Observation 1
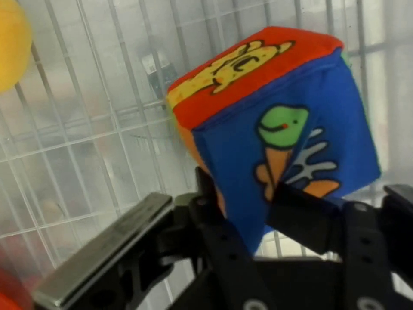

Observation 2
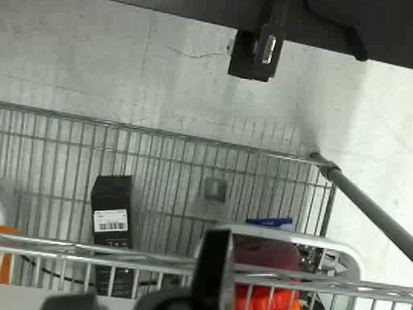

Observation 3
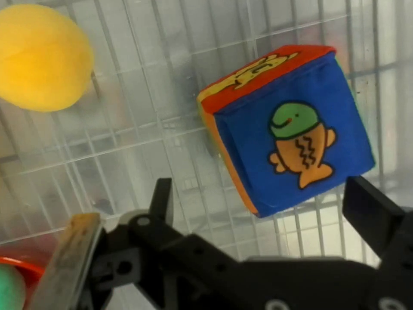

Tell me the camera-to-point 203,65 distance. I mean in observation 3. approx. 9.6 in
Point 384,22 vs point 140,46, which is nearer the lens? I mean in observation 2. point 384,22
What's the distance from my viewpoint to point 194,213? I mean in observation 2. approx. 48.5 in
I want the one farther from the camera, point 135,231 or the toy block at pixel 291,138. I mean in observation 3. the toy block at pixel 291,138
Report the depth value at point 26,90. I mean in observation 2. approx. 46.6 in
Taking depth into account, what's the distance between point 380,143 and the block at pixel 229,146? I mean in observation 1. approx. 7.1 in
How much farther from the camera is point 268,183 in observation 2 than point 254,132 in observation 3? 41.9 in
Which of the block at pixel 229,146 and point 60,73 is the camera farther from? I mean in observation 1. point 60,73
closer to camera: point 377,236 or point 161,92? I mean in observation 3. point 377,236
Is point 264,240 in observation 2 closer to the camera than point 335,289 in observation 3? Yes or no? no
